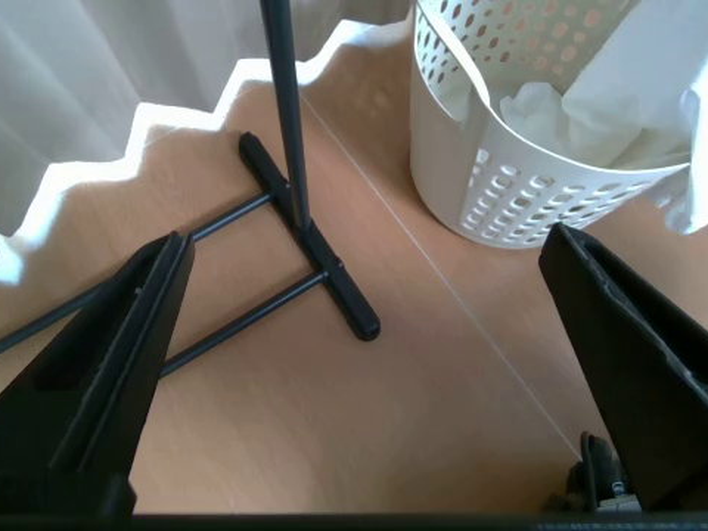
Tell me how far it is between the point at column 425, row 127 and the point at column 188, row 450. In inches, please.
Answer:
Around 21.9 inches, point to point.
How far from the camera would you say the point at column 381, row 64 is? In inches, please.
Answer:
Approximately 36.5 inches.
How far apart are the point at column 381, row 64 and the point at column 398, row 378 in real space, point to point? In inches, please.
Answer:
Just about 23.0 inches.
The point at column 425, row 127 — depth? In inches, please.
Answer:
Close to 24.5 inches.
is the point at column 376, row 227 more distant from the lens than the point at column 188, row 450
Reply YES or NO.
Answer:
YES.
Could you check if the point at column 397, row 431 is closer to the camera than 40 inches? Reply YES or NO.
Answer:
YES.
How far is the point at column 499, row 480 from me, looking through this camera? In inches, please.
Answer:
The camera is 27.3 inches from the point at column 499, row 480.
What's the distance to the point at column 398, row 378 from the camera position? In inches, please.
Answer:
Roughly 29.0 inches from the viewpoint.
